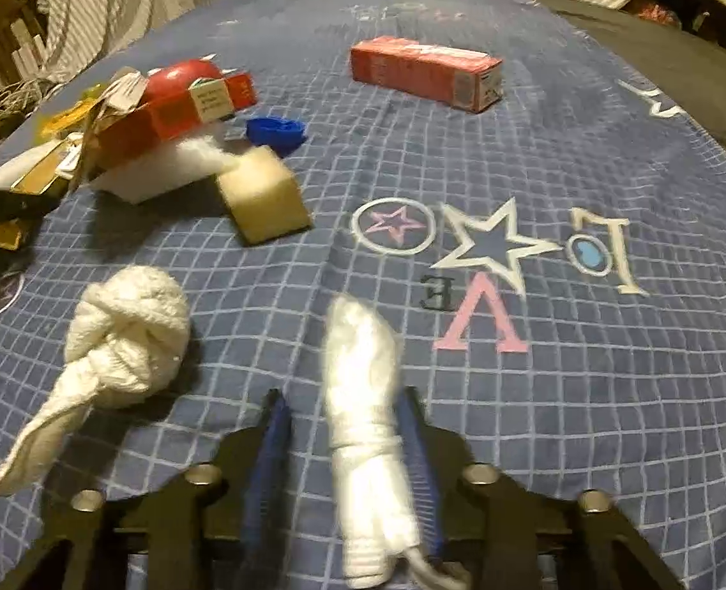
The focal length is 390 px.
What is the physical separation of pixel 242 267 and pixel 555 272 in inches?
5.66

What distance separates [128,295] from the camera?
0.334 ft

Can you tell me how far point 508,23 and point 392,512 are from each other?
0.655 m

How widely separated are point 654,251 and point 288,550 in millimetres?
223

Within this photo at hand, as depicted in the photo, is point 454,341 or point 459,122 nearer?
point 454,341

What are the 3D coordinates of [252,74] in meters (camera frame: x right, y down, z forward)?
(-0.113, -0.232, 0.353)

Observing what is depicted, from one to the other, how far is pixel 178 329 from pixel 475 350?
0.106 m

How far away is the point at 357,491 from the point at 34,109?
135.3 cm

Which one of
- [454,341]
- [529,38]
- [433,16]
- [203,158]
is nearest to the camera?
[454,341]

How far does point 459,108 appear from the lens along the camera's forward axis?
0.896ft

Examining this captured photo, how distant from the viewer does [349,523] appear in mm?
93

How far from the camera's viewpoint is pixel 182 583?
45mm

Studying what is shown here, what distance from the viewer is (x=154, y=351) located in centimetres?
10.8

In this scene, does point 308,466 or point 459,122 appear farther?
point 459,122

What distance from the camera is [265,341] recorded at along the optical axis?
0.141 m

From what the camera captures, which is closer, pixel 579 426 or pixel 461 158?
pixel 579 426

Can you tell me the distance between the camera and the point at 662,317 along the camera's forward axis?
150 millimetres

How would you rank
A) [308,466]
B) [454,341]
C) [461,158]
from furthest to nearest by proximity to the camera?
[461,158], [454,341], [308,466]

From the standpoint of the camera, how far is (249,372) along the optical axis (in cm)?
13.2

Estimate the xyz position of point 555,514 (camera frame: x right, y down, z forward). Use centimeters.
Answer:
(4.2, 4.6, 6.7)

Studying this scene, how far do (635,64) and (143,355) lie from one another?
66.8 centimetres

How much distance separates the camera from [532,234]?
0.184m

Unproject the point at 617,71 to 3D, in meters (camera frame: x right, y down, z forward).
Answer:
(0.327, -0.283, 0.360)
